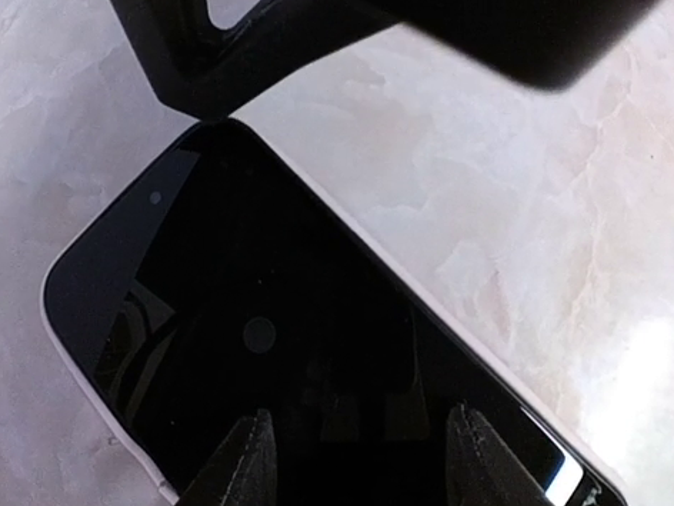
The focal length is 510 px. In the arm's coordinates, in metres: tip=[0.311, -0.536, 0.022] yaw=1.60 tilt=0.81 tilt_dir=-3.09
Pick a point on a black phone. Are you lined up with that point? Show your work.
Black phone: at (219, 299)
Spot straight below the gripper: (359, 427)
Gap right in the picture: about -0.031 m
Gap up in the picture: about 0.029 m
Picture right, in the arm's axes = (cos(yaw), sin(yaw)) = (cos(1.60), sin(1.60)) = (-0.029, 1.000)
Picture up, in the arm's axes = (-sin(yaw), cos(yaw)) = (-1.000, -0.029)
Move = gap right * picture right + gap up * picture up = -0.031 * (-0.029, 1.000) + 0.029 * (-1.000, -0.029) = (-0.028, -0.032) m
Goal = tip + move = (0.311, -0.536) + (-0.028, -0.032) = (0.283, -0.568) m
Length of the move = sqrt((-0.028)^2 + (-0.032)^2) = 0.043 m
Lined up (within 0.02 m)? 0.043 >= 0.02, so no
